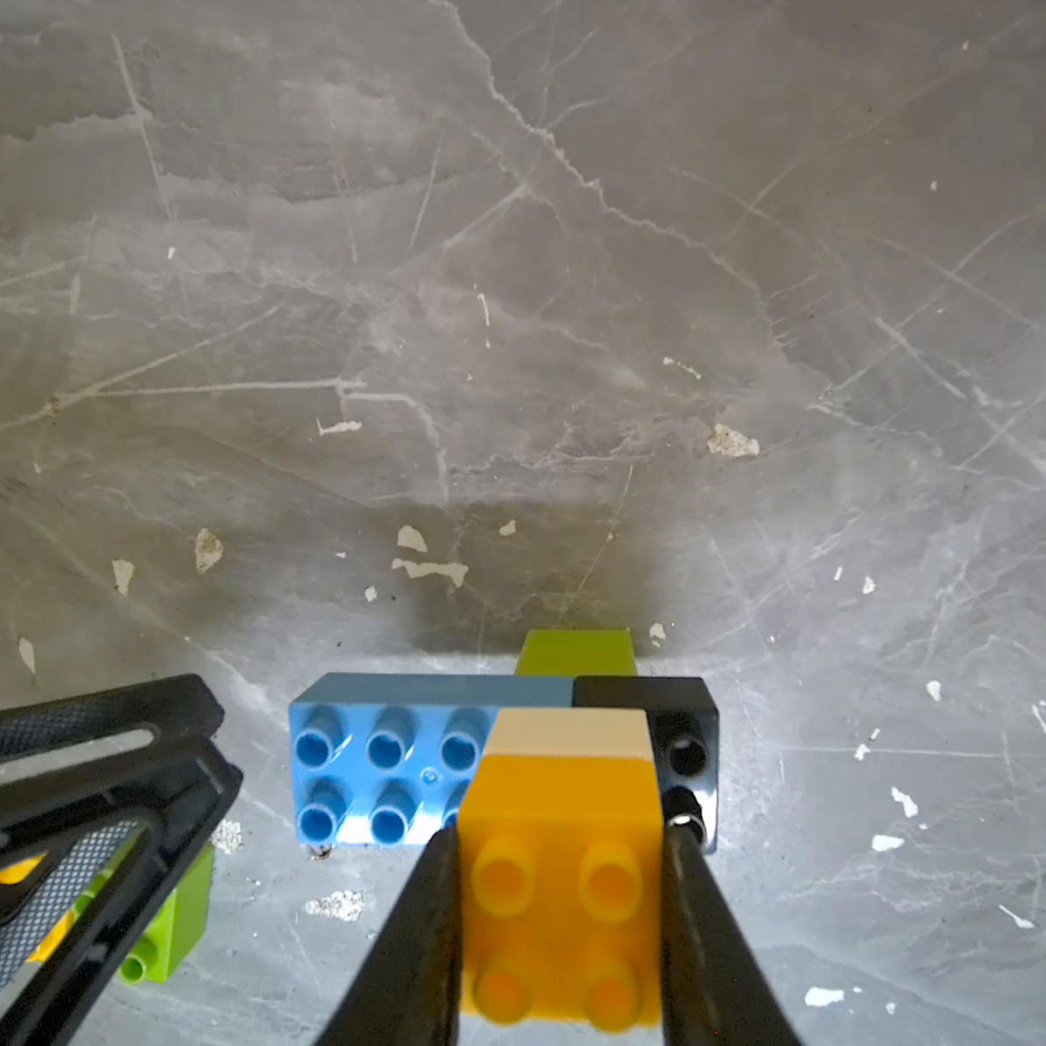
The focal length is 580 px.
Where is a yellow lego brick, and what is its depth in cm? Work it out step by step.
Location: (558, 822)
Opposite edges: (463, 890), (659, 893)
Apparent size = sqrt((659 - 463)^2 + (893 - 890)^2) = 196 px
Physical size: about 2.7 cm
Depth = focal length * physical size / apparent size = 580 * 2.7 / 196 = 8.0 cm
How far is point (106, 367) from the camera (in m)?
0.186
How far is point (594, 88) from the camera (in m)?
0.171
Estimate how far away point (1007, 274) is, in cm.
17.0
